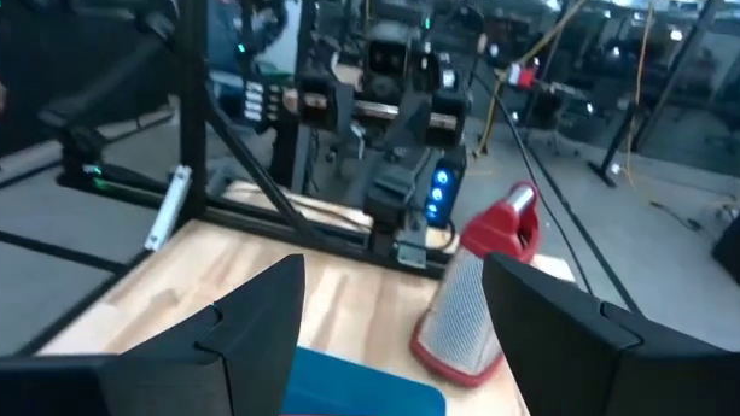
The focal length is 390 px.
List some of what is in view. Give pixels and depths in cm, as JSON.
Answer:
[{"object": "bin", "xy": [357, 398], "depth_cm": 45.6}]

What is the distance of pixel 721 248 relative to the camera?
111.37 inches

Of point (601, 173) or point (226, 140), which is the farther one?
point (601, 173)

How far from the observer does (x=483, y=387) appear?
526mm

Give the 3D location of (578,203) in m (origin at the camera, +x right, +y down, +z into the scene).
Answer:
(1.783, -0.042, 3.352)

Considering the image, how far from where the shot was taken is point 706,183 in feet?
13.878

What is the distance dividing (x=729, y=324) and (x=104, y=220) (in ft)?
11.197

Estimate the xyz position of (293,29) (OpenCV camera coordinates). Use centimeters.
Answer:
(-43.0, -101.0, 220.9)

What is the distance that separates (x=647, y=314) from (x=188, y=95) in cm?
247.0

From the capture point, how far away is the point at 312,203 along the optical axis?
85.4cm

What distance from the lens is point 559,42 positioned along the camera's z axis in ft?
13.003

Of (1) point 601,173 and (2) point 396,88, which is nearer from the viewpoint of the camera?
(2) point 396,88

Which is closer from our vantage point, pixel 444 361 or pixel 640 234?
pixel 444 361

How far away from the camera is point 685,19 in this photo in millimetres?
3811

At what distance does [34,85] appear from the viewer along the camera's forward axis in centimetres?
227.2

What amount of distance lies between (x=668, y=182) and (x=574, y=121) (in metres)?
1.208

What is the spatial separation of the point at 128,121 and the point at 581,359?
3463 millimetres

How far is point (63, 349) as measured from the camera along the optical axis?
17.93 inches
